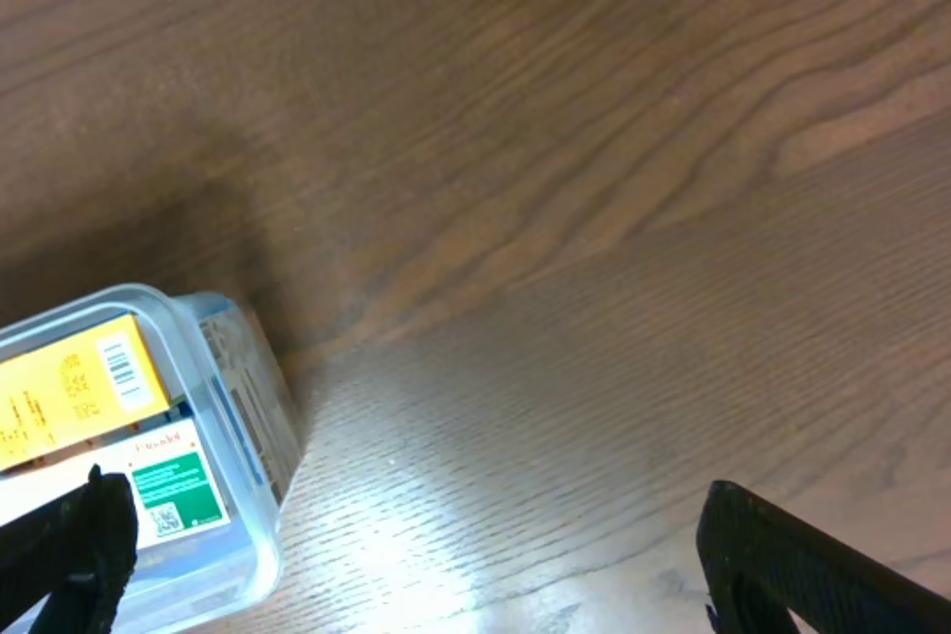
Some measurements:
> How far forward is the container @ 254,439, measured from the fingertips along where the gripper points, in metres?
0.127 m
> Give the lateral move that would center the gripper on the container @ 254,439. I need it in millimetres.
left: 69 mm
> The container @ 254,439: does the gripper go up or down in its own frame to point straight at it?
down
